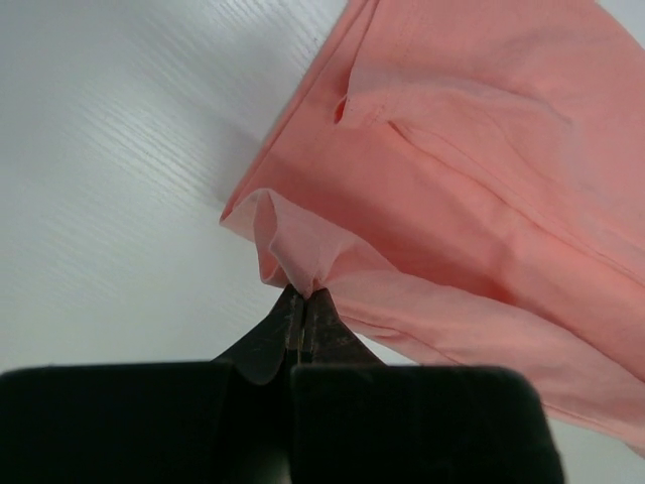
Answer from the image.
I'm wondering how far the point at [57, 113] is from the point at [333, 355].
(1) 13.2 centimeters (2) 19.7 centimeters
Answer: 2
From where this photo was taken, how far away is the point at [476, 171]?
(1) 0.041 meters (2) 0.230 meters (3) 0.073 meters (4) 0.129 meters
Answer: 2
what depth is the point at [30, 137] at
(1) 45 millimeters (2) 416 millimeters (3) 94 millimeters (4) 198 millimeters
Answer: 4
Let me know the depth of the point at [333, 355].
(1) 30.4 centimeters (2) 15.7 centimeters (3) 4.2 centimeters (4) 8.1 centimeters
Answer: 4
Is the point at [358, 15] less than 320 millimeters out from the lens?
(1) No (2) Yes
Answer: 2
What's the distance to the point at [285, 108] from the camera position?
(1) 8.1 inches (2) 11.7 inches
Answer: 1
